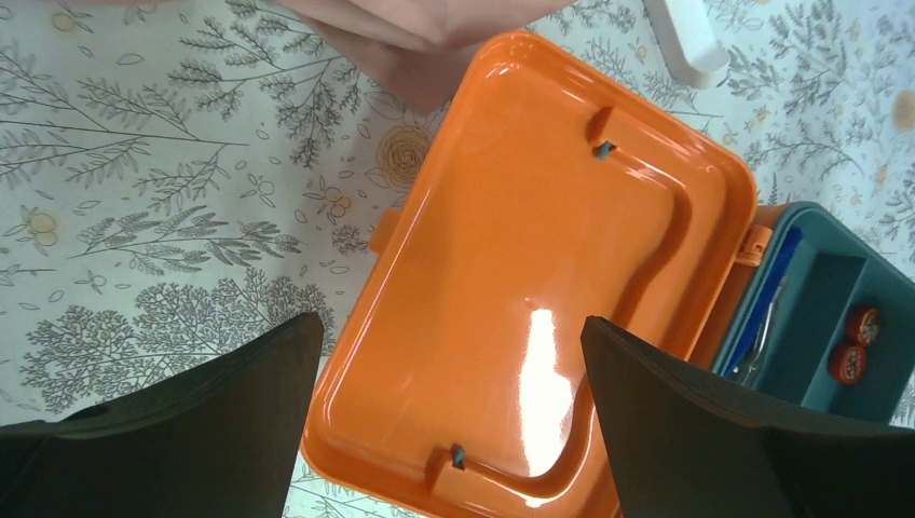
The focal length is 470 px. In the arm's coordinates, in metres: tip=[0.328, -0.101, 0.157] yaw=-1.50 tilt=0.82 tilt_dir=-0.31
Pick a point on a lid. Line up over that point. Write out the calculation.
Lid: pixel (579, 207)
Going straight down, the gripper lands at: (397, 285)
Gap right in the picture ≈ 0.092 m
Gap up in the picture ≈ 0.036 m
Picture right, in the arm's axes = (cos(yaw), sin(yaw)) = (cos(-1.50), sin(-1.50)) = (0.071, -0.997)
Picture up, in the arm's axes = (-sin(yaw), cos(yaw)) = (0.997, 0.071)
Move = gap right · picture right + gap up · picture up = 0.092 · (0.071, -0.997) + 0.036 · (0.997, 0.071) = (0.042, -0.089) m
Goal = tip + move = (0.328, -0.101) + (0.042, -0.089) = (0.370, -0.190) m
Distance to move = √(0.042² + (-0.089)²) = 0.098 m
Lined up to begin with (within 0.02 m)? 0.098 ≥ 0.02, so no
